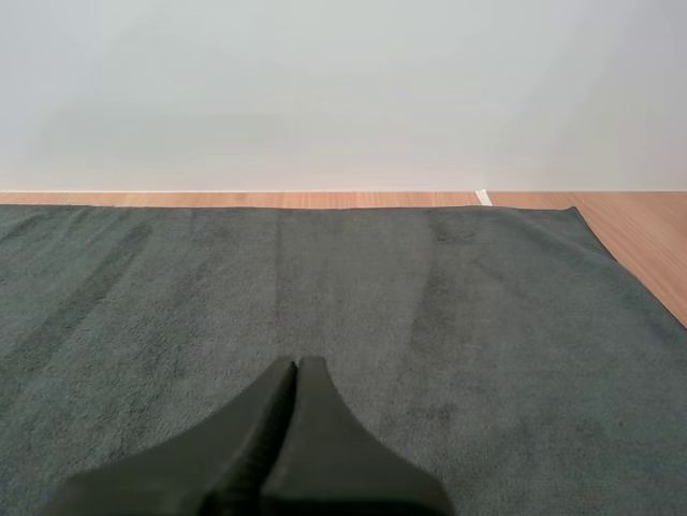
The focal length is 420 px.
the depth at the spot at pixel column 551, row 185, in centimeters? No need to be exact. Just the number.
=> 48
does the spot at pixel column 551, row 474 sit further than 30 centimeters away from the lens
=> no
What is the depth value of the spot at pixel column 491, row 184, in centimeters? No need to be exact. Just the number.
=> 48
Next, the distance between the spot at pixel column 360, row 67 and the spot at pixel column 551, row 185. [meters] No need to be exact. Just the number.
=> 0.25
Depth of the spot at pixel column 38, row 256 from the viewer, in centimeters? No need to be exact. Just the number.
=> 37
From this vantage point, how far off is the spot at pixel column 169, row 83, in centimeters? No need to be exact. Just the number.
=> 41
